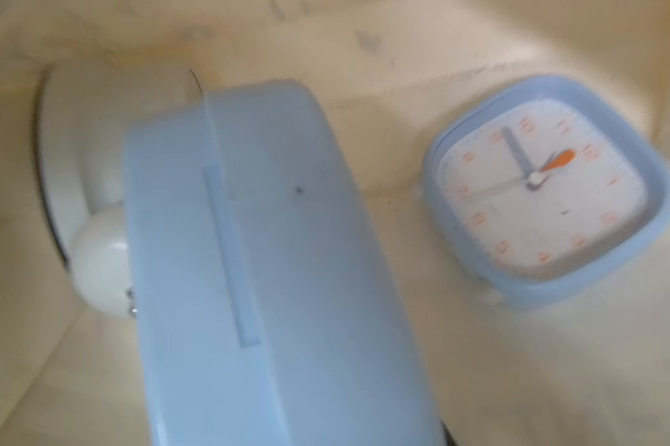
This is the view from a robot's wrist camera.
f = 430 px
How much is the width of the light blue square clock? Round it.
10 cm wide.
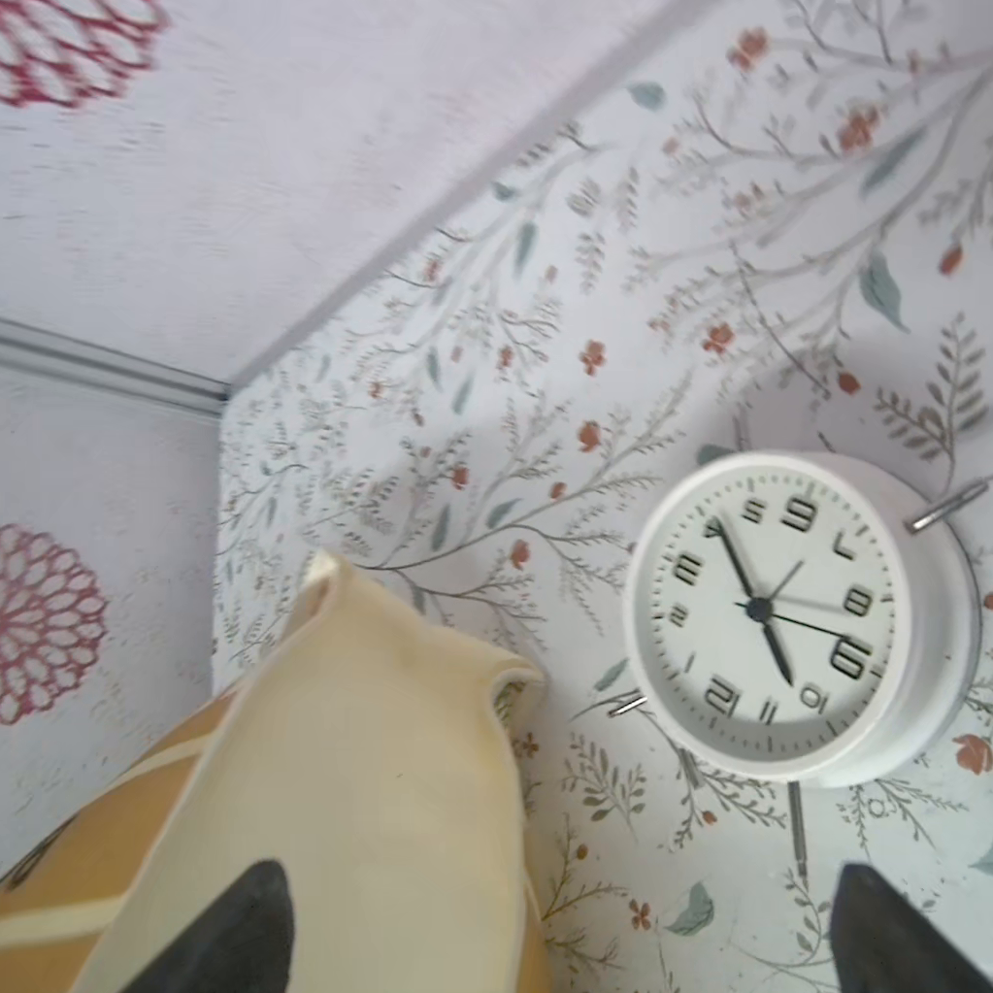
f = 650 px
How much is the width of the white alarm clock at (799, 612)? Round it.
12 cm wide.
